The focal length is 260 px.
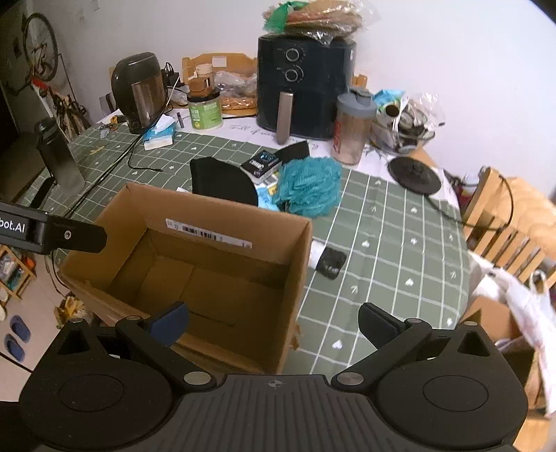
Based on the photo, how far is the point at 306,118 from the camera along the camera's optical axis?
0.626 meters

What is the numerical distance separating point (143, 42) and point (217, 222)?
135.4cm

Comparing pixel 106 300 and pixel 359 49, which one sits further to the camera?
pixel 359 49

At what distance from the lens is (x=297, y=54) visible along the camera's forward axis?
1.596 feet

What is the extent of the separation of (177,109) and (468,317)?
110.2 centimetres

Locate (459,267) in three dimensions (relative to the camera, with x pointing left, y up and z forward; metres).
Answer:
(-0.378, -0.051, 0.432)

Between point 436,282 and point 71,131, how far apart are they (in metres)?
2.400

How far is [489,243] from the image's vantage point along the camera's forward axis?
21.32 inches

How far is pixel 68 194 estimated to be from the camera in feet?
1.815

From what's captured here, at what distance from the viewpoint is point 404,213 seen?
0.518 m

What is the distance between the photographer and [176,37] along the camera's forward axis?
88.6 cm

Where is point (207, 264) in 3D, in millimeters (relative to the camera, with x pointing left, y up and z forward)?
(106, -36, 404)

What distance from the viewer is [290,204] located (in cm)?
46.9

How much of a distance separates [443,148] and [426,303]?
2.428ft

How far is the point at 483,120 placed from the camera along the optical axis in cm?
63.8

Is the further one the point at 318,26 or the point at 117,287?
the point at 318,26

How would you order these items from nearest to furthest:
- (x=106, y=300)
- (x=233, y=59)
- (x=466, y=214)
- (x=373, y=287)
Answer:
(x=106, y=300) < (x=373, y=287) < (x=466, y=214) < (x=233, y=59)

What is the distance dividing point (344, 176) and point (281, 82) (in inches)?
11.14

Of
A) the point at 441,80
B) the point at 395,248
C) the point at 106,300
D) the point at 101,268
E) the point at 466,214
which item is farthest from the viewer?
the point at 441,80

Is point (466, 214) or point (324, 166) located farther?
point (466, 214)

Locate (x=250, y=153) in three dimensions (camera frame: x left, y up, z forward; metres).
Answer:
(0.061, 0.226, 0.639)

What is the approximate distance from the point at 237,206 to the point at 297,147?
0.887ft

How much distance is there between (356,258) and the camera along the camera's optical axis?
1.465 feet
